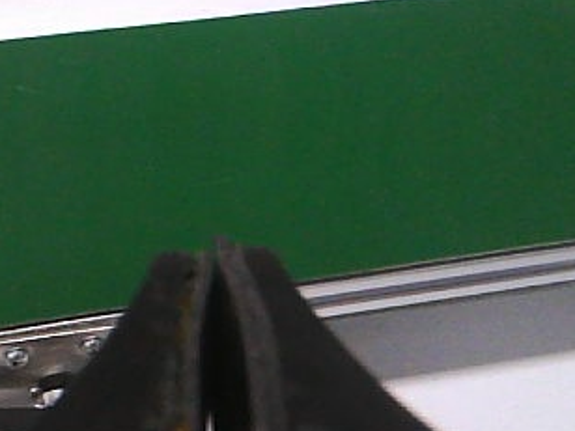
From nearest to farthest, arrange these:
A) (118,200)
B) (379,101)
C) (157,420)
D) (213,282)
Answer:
1. (157,420)
2. (213,282)
3. (118,200)
4. (379,101)

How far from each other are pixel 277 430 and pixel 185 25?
345mm

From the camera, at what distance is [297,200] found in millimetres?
344

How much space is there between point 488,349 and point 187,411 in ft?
1.056

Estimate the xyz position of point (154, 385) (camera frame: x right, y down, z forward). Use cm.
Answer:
(-1.2, 1.5, 8.5)

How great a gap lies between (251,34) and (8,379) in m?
0.184

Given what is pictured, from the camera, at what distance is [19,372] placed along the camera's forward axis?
306 millimetres

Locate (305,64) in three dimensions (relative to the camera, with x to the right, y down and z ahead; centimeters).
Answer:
(0.8, -6.5, 39.5)

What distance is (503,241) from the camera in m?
0.339

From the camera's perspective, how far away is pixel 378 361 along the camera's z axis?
1.255 ft

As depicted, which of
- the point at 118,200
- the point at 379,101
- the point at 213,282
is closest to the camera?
the point at 213,282

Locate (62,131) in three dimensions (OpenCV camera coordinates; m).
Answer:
(-0.089, -0.033, 0.357)

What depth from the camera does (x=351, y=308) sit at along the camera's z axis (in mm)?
334

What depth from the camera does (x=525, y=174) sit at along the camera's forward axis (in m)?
0.361

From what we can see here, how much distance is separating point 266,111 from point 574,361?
15.8cm

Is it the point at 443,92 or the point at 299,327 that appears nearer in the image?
the point at 299,327

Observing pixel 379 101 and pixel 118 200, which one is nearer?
pixel 118 200

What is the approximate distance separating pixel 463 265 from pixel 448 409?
0.219ft

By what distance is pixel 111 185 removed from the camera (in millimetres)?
341

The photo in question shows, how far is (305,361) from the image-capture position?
0.297 ft

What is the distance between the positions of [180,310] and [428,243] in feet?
0.796

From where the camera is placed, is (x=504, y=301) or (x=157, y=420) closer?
(x=157, y=420)

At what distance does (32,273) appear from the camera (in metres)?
0.312
